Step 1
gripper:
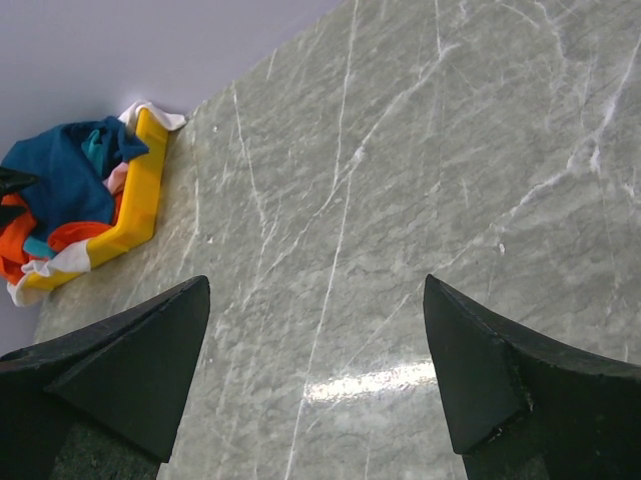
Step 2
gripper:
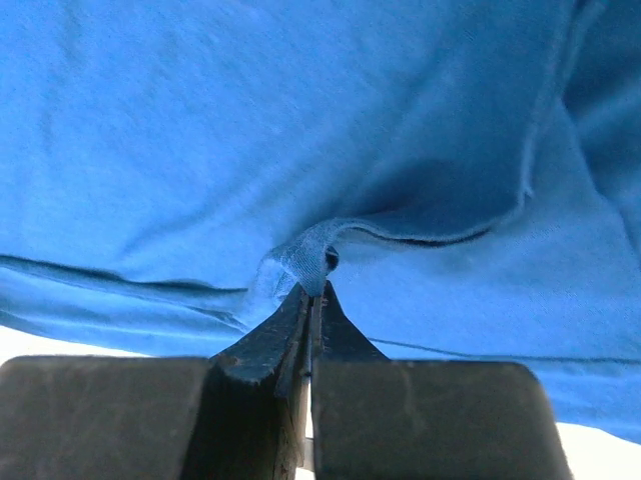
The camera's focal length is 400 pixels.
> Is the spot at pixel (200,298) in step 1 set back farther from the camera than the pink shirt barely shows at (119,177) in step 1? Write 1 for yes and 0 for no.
0
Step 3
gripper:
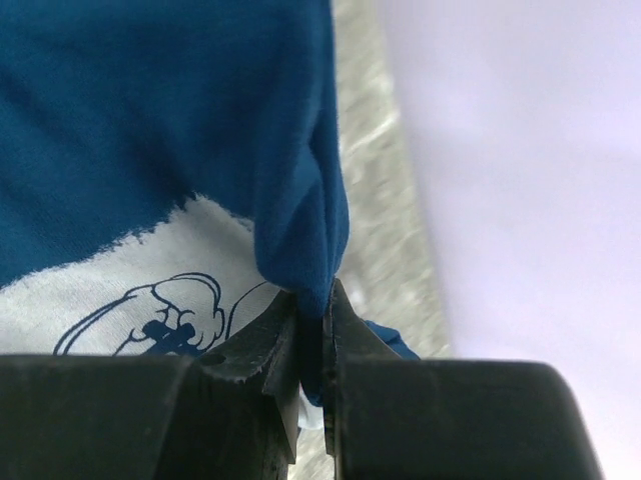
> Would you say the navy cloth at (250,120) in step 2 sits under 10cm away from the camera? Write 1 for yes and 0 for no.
0
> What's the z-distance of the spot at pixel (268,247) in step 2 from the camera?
19.4cm from the camera.
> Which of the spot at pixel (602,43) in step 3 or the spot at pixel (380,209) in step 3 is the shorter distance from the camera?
I'd say the spot at pixel (602,43) in step 3.
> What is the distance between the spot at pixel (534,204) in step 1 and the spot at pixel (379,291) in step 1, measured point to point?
roughly 14.5cm
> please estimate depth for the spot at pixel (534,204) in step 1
Around 30.2cm.
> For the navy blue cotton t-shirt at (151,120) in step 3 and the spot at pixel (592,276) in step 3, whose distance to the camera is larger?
The spot at pixel (592,276) in step 3 is more distant.
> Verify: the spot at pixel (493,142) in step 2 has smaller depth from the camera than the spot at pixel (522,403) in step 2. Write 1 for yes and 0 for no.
0
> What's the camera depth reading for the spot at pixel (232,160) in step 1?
It's roughly 56.3cm from the lens.
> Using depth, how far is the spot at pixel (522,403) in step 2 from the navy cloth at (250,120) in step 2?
Roughly 13.8cm.
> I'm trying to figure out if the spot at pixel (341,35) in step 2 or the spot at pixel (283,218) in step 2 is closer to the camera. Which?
It looks like the spot at pixel (341,35) in step 2 is nearer.
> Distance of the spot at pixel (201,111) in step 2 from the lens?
Approximately 15.1cm.
